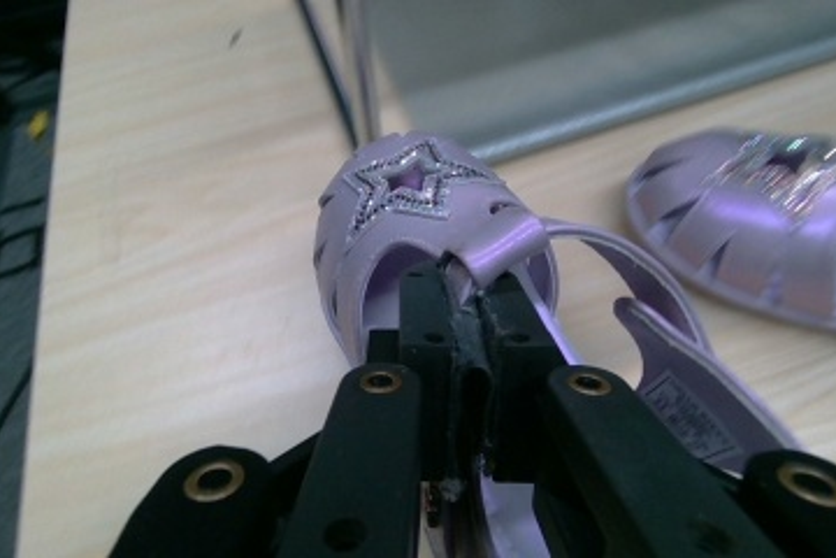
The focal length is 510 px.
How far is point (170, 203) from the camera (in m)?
0.252
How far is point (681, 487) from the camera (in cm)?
5.4
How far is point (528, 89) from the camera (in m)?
0.265
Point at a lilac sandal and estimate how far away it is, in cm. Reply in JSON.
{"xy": [767, 212], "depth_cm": 17.0}
